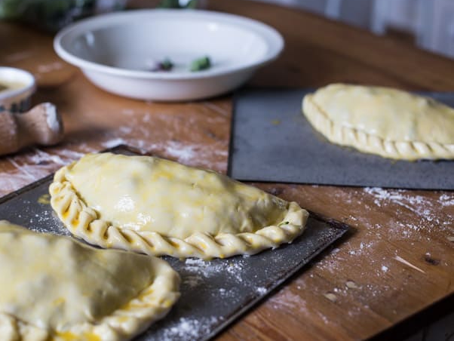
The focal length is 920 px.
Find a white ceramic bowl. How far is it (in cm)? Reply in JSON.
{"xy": [170, 38], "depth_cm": 109.2}
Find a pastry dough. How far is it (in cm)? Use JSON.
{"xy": [169, 209], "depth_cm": 73.1}
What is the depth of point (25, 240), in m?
0.68
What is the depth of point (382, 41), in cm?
118.5
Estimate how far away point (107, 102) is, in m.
0.99
